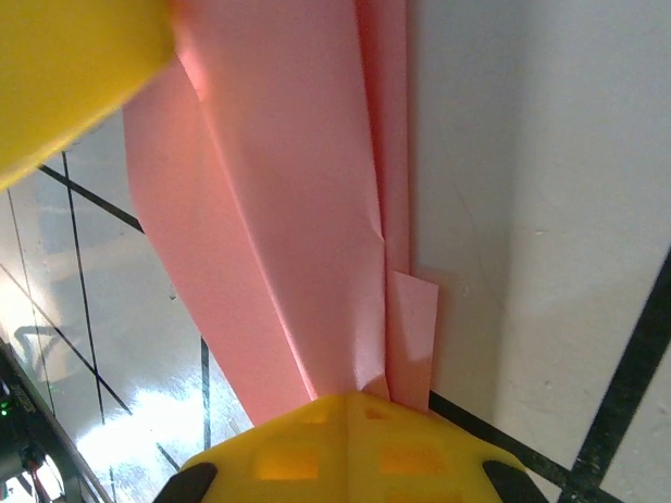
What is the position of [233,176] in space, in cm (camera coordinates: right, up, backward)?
(-2.1, 1.6, -9.1)

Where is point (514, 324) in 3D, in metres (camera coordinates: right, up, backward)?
(0.027, -0.011, -0.065)

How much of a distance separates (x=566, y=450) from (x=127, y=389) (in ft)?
0.60

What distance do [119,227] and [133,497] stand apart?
0.16 m

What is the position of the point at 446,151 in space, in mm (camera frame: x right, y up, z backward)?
(17, 15, -66)

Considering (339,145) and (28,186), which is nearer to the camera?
(339,145)

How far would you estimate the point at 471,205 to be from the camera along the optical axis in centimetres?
6.5

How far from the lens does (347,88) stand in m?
0.07

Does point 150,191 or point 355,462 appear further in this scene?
point 150,191

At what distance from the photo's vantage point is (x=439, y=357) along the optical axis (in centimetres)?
7.6

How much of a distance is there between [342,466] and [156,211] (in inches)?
3.72

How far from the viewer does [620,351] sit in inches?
2.21

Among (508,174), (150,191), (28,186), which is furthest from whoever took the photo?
(28,186)

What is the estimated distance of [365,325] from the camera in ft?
0.27

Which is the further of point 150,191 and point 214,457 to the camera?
point 150,191

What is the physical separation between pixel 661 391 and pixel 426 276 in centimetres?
3.5

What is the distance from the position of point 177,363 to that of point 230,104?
99mm

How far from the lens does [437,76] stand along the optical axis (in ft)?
0.21

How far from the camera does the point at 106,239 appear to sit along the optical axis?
16.6 cm

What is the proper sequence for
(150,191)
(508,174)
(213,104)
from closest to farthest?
(508,174), (213,104), (150,191)

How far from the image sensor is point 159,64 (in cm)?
7.3

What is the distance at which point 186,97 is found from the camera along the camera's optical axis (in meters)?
0.10
